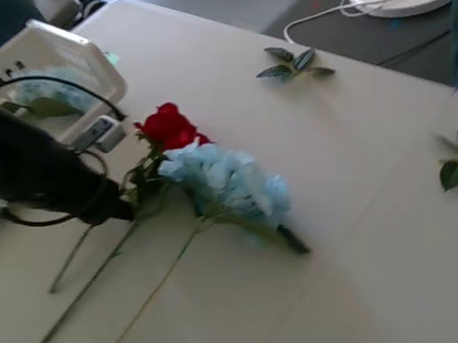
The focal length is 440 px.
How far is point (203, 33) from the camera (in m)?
0.87
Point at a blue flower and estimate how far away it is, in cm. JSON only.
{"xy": [232, 186], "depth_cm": 50.2}
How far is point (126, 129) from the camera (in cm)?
75.4
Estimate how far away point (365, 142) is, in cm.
58.2
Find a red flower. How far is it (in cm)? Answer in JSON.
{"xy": [171, 126], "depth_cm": 62.8}
